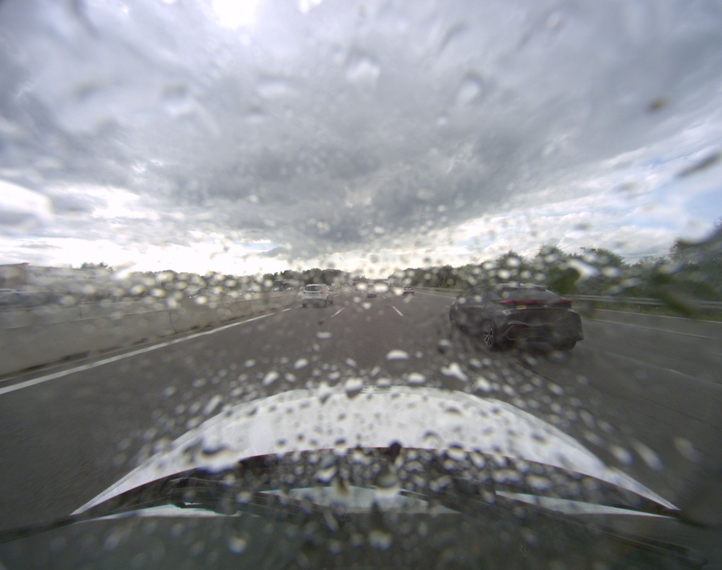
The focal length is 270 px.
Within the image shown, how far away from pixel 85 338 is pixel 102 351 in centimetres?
47

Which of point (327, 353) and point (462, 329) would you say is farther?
point (462, 329)

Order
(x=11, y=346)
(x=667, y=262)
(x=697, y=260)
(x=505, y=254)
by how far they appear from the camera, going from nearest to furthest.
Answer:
(x=11, y=346)
(x=697, y=260)
(x=667, y=262)
(x=505, y=254)

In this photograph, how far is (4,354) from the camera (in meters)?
5.04

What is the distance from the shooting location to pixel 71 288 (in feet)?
73.3

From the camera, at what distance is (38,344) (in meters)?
5.53

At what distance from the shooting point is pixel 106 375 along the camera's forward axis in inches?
199

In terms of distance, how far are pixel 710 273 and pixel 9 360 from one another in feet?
84.5

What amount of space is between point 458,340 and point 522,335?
8.79ft

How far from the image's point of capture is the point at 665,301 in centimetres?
1287

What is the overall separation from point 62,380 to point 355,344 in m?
5.58

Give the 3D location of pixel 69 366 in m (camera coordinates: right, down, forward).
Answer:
(-5.72, 1.58, 5.21)

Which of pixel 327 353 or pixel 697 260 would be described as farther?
pixel 697 260

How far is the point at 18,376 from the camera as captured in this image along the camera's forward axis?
4.90 metres

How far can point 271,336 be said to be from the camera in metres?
8.29

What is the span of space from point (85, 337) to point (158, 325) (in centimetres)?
218

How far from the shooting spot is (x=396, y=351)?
245 inches

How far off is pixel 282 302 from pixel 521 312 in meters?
18.2

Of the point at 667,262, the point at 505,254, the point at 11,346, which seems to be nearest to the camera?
the point at 11,346

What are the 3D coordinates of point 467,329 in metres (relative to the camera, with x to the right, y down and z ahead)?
(2.80, 1.25, 7.45)

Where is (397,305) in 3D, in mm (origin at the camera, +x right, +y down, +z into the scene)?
(2347, 1627, 19860)

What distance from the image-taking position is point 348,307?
1895cm

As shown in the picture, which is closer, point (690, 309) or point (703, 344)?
point (703, 344)
